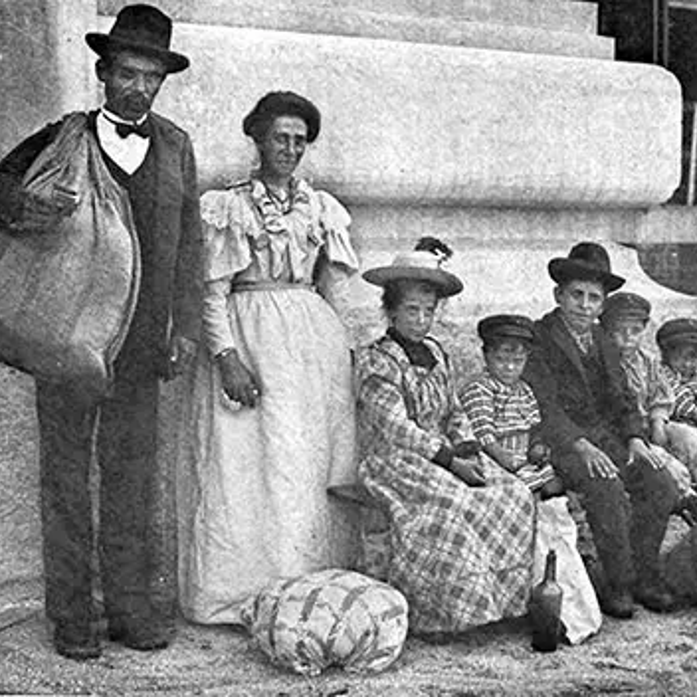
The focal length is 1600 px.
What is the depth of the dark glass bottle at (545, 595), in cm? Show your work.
Edge pixels: (548, 551), (550, 652)
True span: about 30.8 cm
Span in the image = sqrt((550 - 548)^2 + (652 - 551)^2) = 101 px
Distance from the camera = focal length * true span / span in the image = 1600 * 30.8 / 101 = 487.9 cm
